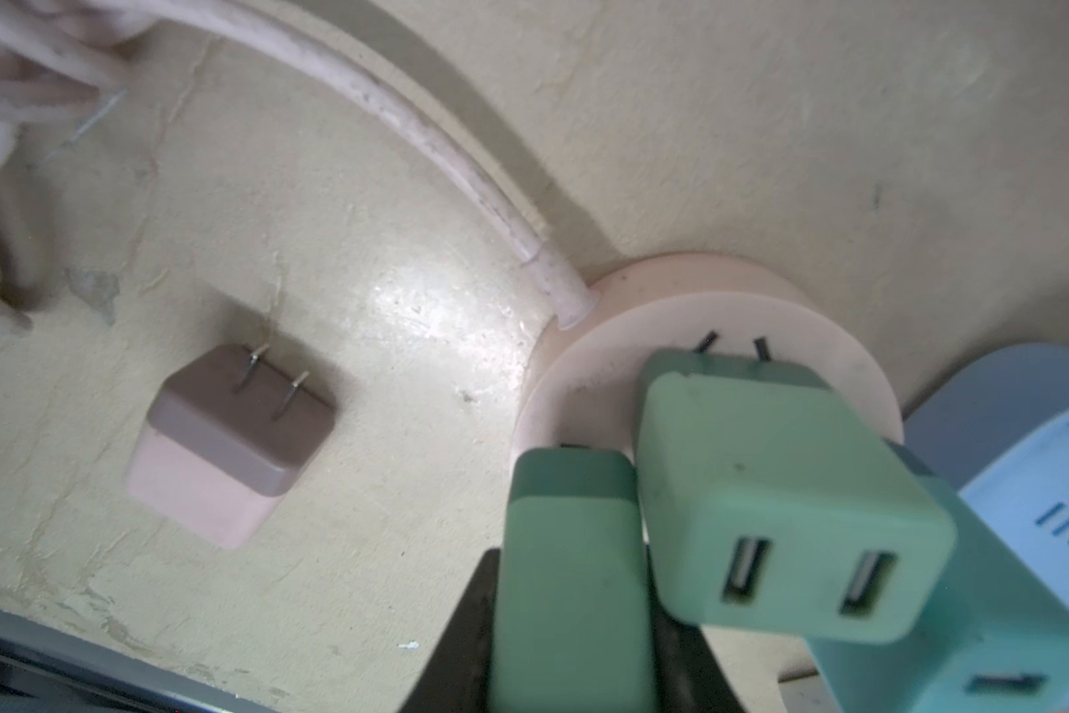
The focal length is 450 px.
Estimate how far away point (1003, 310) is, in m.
0.12
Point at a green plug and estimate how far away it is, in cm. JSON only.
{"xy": [573, 649], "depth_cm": 6.7}
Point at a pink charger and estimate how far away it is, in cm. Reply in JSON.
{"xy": [234, 432], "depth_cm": 11.9}
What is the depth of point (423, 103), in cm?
10.7
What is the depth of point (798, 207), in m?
0.11
